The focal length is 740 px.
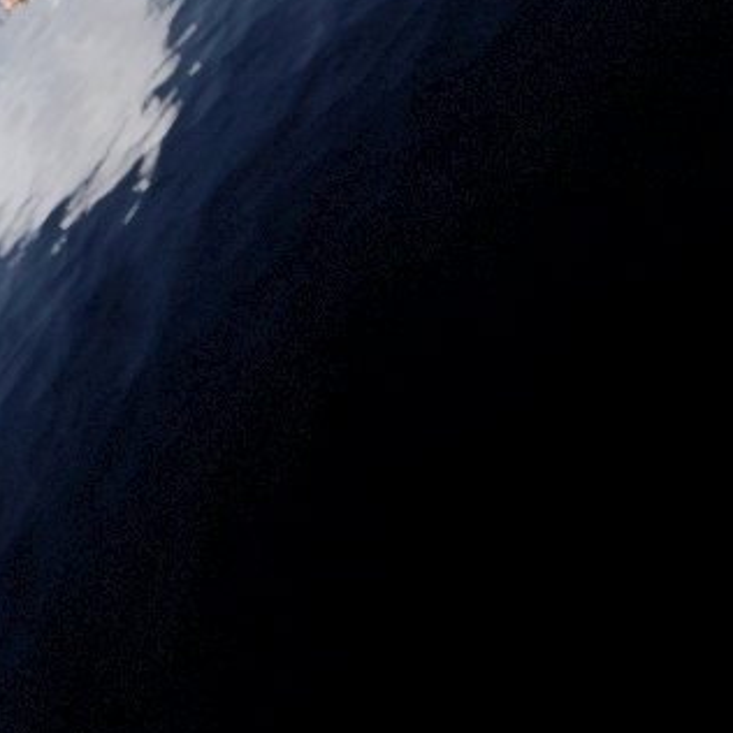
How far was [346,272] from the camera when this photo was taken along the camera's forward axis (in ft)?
95.5

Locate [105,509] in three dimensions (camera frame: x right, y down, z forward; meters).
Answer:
(-11.13, 5.97, 30.09)

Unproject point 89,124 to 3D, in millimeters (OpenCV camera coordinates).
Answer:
(-22615, -19591, 57038)

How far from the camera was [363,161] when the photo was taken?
3243 centimetres

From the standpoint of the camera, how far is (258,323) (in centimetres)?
3060

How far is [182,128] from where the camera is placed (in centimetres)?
4564

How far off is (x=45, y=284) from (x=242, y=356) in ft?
74.5

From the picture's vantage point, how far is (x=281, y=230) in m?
33.2

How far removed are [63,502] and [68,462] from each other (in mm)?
2174

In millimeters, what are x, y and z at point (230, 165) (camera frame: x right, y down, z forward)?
(-7584, -10887, 39291)

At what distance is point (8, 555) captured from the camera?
3236 centimetres

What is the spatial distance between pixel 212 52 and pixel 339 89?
56.5ft

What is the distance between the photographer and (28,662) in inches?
1094

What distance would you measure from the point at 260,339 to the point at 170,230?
1314 centimetres

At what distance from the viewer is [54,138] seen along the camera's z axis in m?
60.6

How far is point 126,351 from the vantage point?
35.7m
